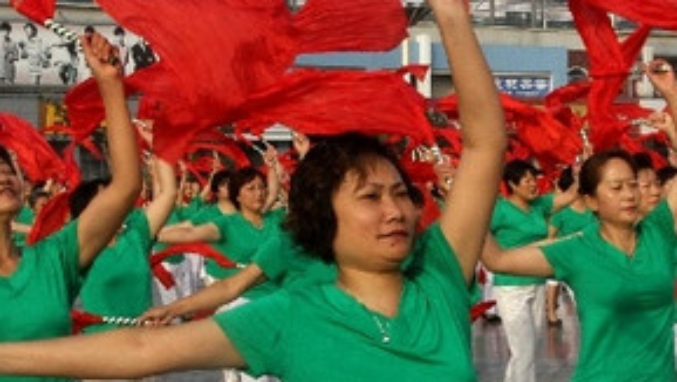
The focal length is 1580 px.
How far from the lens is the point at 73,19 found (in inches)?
1622

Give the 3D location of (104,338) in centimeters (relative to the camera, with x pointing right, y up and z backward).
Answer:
(-45, -28, -310)

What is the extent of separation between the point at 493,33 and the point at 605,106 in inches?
1611

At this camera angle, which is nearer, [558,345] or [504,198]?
[504,198]

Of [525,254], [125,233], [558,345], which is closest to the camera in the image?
[525,254]

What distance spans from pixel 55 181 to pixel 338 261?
870cm

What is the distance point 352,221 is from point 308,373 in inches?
12.6

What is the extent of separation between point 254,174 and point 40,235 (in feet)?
11.6

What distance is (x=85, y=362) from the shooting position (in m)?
3.05

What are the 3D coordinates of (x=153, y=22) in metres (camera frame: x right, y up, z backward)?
(-0.48, 0.44, -4.11)

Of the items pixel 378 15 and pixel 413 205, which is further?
pixel 378 15

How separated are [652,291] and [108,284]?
281 centimetres

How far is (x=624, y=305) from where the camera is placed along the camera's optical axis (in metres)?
6.29

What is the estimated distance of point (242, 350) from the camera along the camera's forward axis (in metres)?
3.18

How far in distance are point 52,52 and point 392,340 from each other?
1594 inches

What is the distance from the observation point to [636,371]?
616 centimetres

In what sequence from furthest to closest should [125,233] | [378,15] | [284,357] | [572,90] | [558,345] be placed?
[558,345], [572,90], [125,233], [378,15], [284,357]

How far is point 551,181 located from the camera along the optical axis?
552 inches

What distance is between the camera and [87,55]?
4.59m

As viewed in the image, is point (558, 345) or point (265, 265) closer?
point (265, 265)

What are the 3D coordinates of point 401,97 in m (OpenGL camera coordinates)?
(0.19, 0.28, -4.71)

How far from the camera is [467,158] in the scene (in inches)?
136

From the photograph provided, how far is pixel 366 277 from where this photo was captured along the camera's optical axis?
3287 millimetres
